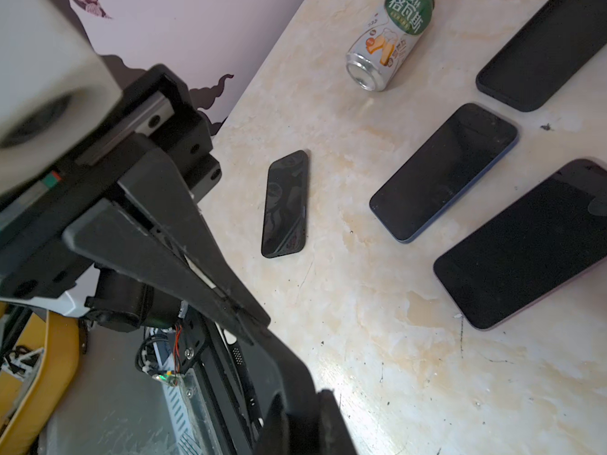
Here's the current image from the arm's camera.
Q: What's the physical length of the dark phone near (283, 239) in millimetres? A rough figure will do. Answer in a sentence.
A: It measures roughly 149 mm.
Q: When you look at this photo, can you tell me which of the two, the drink can or the black phone case near (577, 22), is positioned farther away from the camera that took it? Tell me briefly.
A: The drink can.
